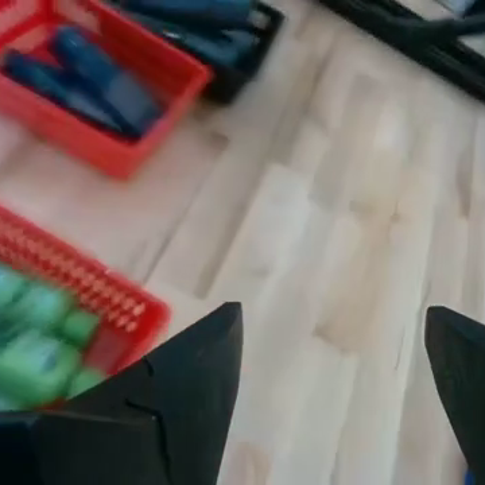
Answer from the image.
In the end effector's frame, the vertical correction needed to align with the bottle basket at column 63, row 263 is 4 centimeters down.
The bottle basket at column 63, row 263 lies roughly 21 centimeters from the fingertips.
